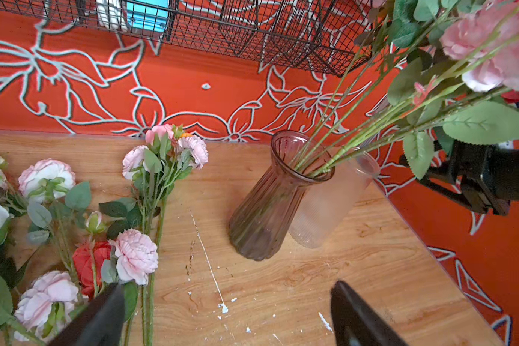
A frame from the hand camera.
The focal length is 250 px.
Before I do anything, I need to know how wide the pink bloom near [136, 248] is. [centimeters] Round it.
5 centimeters.

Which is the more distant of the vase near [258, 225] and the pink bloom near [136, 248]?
The vase.

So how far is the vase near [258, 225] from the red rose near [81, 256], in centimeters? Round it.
26 centimeters.

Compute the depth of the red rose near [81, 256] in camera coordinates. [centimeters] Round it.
34 centimeters.

